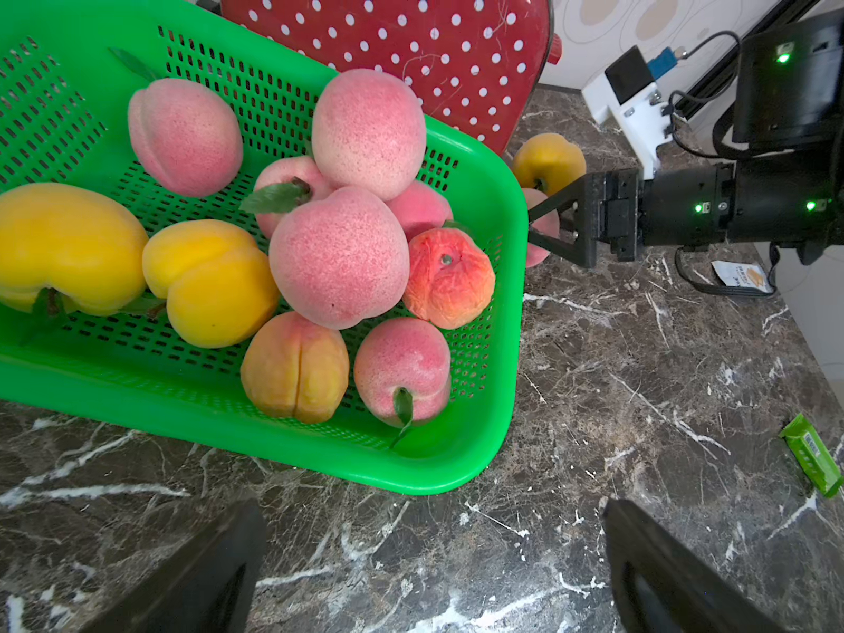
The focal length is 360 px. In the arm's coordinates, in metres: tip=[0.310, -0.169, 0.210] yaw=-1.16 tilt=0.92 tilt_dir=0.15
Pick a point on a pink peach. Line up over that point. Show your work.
Pink peach: pixel (183, 124)
Going straight down, the gripper lands at: (346, 493)
Offset right in the picture ≈ -0.143 m
Offset up in the picture ≈ 0.226 m
Picture right, in the arm's axes = (cos(yaw), sin(yaw)) = (cos(-1.16), sin(-1.16)) = (0.399, -0.917)
Picture up, in the arm's axes = (-sin(yaw), cos(yaw)) = (0.917, 0.399)
Move = offset right × picture right + offset up × picture up = -0.143 × (0.399, -0.917) + 0.226 × (0.917, 0.399) = (0.150, 0.221) m
Target = tip + move = (0.310, -0.169) + (0.150, 0.221) = (0.460, 0.052) m
Length of the move = √(0.150² + 0.221²) = 0.267 m
Already lined up (within 0.02 m)? 0.267 ≥ 0.02, so no
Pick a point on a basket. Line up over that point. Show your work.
Basket: pixel (32, 88)
Going straight down, the gripper lands at: (346, 493)
Offset right in the picture ≈ -0.236 m
Offset up in the picture ≈ 0.234 m
Picture right, in the arm's axes = (cos(yaw), sin(yaw)) = (cos(-1.16), sin(-1.16)) = (0.399, -0.917)
Picture up, in the arm's axes = (-sin(yaw), cos(yaw)) = (0.917, 0.399)
Move = offset right × picture right + offset up × picture up = -0.236 × (0.399, -0.917) + 0.234 × (0.917, 0.399) = (0.120, 0.310) m
Target = tip + move = (0.310, -0.169) + (0.120, 0.310) = (0.430, 0.141) m
Length of the move = √(0.120² + 0.310²) = 0.332 m
Already lined up (within 0.02 m)? 0.332 ≥ 0.02, so no
